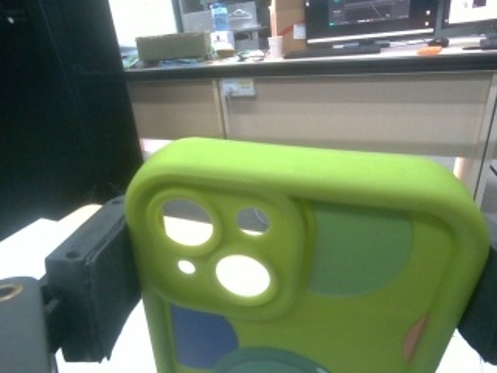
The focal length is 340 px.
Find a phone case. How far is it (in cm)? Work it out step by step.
Location: (322, 288)
Edge pixels: (135, 255), (486, 255)
Apparent size = 486 - 135 = 351 px
Physical size ≈ 7.9 cm
Depth = focal length * physical size / apparent size = 340 * 7.9 / 351 = 7.7 cm
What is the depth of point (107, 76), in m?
1.324
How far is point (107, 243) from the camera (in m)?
0.073
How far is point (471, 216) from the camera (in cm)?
6.5
